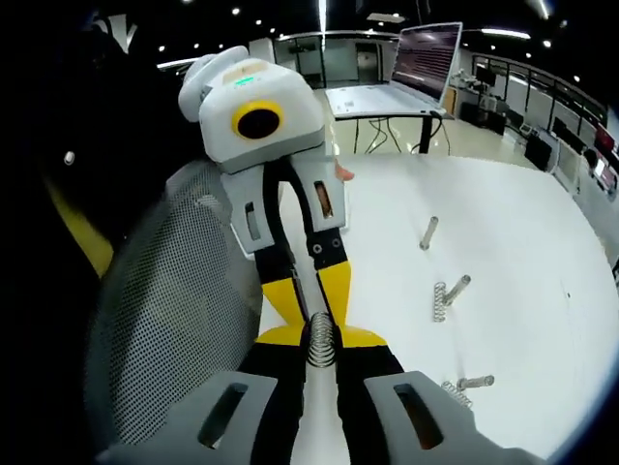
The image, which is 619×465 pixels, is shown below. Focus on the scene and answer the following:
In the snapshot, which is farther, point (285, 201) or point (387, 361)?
point (285, 201)

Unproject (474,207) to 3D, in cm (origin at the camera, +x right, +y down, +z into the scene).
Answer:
(32.6, -6.0, 33.1)

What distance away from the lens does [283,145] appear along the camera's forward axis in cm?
11.7

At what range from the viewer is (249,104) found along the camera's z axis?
7.9 cm

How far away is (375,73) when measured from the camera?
372.1 centimetres

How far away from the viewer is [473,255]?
0.261 meters

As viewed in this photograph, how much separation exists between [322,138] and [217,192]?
202mm

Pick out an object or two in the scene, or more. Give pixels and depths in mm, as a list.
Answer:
- spring [321,341]: 108 mm

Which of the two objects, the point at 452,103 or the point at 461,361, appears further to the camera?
the point at 452,103

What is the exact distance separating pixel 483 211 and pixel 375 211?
0.243m

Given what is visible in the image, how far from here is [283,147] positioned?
11.8 centimetres

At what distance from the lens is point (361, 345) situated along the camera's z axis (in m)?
0.083

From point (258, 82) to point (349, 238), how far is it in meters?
0.263

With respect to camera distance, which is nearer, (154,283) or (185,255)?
(154,283)

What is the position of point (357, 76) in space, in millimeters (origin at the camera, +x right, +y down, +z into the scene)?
(989, -3973, 3862)

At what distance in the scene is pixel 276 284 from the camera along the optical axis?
125 mm

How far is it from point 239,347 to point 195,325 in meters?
0.072

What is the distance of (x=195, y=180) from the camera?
0.229m
